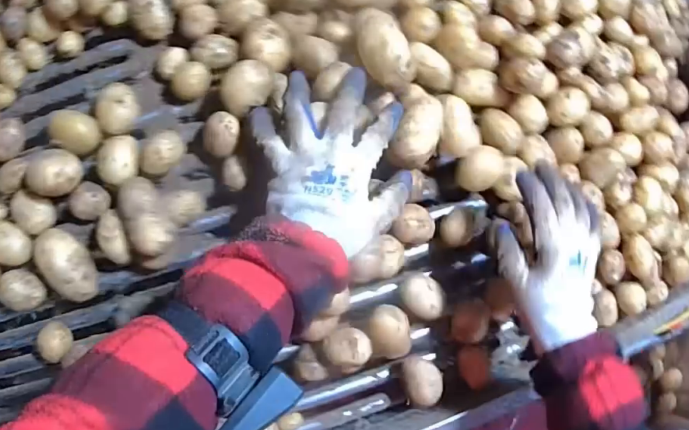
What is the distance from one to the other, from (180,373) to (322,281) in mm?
128

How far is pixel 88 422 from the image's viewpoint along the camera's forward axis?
220 mm

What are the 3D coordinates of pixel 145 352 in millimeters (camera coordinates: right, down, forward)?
(-125, 85, 274)

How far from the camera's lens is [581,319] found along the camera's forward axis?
0.382m

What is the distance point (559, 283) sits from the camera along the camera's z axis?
1.249 ft

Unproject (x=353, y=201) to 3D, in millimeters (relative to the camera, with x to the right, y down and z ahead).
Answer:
(7, -11, 398)

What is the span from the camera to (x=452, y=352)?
527 millimetres

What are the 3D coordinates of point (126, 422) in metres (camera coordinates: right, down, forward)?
(-0.128, 0.121, 0.241)

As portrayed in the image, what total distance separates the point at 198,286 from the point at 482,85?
0.380m

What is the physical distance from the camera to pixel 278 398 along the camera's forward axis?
0.319 meters

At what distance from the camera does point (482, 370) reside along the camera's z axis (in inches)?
20.86

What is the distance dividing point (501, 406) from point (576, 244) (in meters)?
0.223

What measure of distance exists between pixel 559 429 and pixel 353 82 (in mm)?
362

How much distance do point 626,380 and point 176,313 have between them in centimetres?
37.3

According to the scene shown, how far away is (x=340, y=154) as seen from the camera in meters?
0.406

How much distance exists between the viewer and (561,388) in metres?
0.362

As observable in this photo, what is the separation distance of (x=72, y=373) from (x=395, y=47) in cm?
38.3

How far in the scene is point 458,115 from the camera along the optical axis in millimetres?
478
